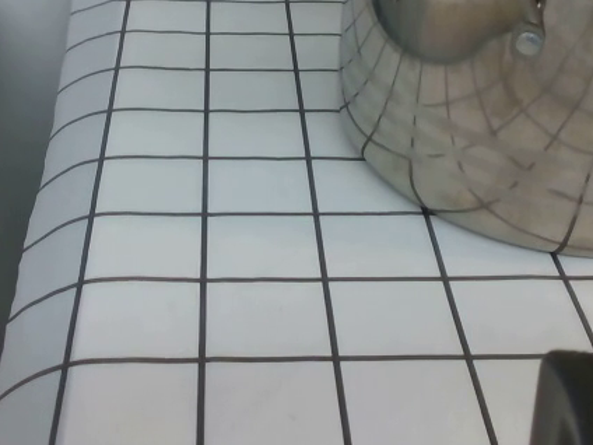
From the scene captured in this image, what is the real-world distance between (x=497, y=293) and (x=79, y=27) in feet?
0.993

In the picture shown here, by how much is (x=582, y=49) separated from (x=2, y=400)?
23.8cm

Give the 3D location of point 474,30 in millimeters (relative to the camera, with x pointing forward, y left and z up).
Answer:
(302, -64, 69)

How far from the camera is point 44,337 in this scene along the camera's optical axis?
0.323m

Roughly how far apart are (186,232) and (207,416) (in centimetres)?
9.4

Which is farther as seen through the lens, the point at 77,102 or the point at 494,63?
the point at 77,102

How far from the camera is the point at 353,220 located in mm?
372

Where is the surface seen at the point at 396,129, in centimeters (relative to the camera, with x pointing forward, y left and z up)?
(36.0, -4.3, 4.0)

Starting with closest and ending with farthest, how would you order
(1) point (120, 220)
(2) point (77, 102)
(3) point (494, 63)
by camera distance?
(3) point (494, 63) < (1) point (120, 220) < (2) point (77, 102)

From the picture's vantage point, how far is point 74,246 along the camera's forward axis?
35.7 centimetres

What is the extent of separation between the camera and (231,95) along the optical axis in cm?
44.5

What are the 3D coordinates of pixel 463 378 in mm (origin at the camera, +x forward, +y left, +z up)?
(309, -60, -56)

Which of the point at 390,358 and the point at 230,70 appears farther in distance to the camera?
the point at 230,70

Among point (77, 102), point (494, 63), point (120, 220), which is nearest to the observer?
point (494, 63)

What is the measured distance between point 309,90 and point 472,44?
0.154 meters

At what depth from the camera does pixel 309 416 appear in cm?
29.5

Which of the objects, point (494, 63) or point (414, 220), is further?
point (414, 220)

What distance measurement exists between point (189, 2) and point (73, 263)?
23.3 cm

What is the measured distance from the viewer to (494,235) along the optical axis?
360 millimetres

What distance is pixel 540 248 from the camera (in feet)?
1.167

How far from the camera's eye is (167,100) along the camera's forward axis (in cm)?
43.9

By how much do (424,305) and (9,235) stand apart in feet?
1.521

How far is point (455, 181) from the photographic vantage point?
35.1cm
